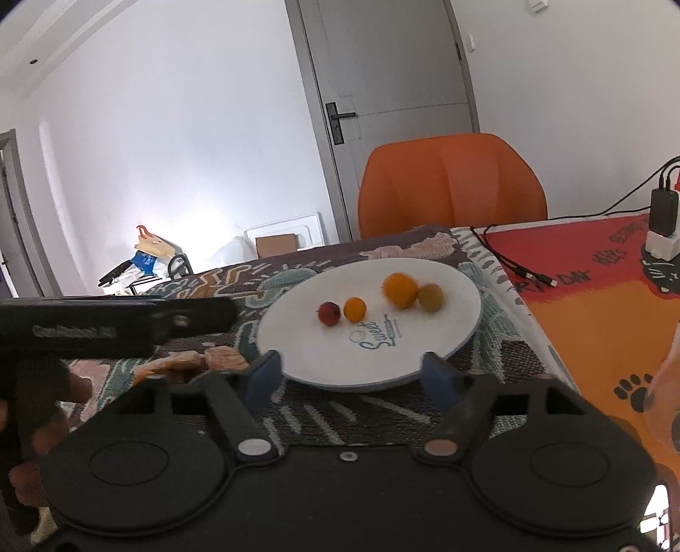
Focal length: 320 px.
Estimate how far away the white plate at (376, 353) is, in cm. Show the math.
Actual span ~ 19.4 cm
Edges: (260, 351), (480, 299)
Span in pixels = sqrt((480 - 260)**2 + (351 - 299)**2) = 226 px
Distance from the camera = focal length * actual span / span in pixels = 320 * 19.4 / 226 = 27.5 cm
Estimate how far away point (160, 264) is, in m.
1.700
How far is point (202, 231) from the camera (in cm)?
184.0
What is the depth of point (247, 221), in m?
1.806
